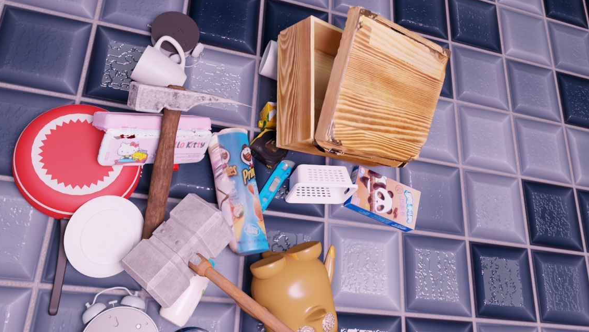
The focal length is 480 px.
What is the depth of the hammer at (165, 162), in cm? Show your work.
Edges: (241, 103), (141, 238)
True size across the view ≈ 28.7 cm
Size in pixels = √((241 − 141)² + (238 − 103)²) = 168 px
Distance from the camera = focal length × true size ÷ size in pixels = 480 × 28.7 ÷ 168 = 82.0 cm
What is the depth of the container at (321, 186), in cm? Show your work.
Edges: (289, 184), (357, 185)
True size across the view ≈ 13.3 cm
Size in pixels = √((357 − 289)² + (185 − 184)²) = 68 px
Distance from the camera = focal length × true size ÷ size in pixels = 480 × 13.3 ÷ 68 = 93.9 cm
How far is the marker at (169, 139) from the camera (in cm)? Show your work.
Edges: (175, 110), (165, 176)
True size across the view ≈ 12.6 cm
Size in pixels = √((175 − 165)² + (176 − 110)²) = 67 px
Distance from the camera = focal length × true size ÷ size in pixels = 480 × 12.6 ÷ 67 = 90.3 cm
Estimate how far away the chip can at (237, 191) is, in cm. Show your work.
Edges: (225, 128), (248, 254)
True size across the view ≈ 23.4 cm
Size in pixels = √((248 − 225)² + (254 − 128)²) = 128 px
Distance from the camera = focal length × true size ÷ size in pixels = 480 × 23.4 ÷ 128 = 87.8 cm
